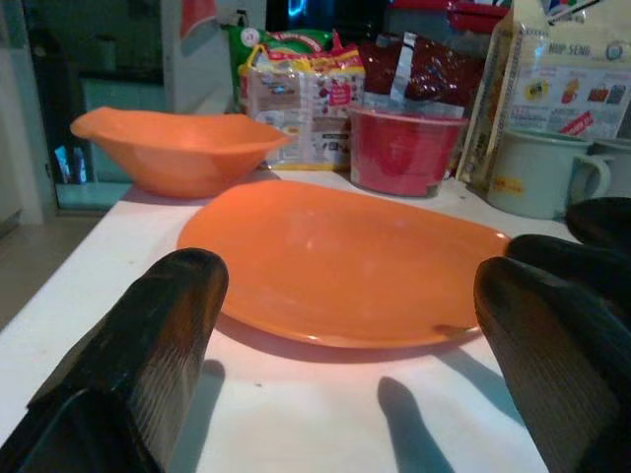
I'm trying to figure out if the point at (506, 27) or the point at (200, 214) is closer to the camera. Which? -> The point at (200, 214)
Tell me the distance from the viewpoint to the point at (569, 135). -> About 435 millimeters
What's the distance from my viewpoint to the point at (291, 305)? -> About 199 millimeters
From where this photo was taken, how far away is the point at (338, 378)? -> About 168 millimeters
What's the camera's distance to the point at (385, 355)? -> About 184 millimeters
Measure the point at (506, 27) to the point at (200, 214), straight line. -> About 400 millimeters
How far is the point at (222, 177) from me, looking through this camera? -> About 331 millimeters
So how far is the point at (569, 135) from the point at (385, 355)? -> About 389 millimeters
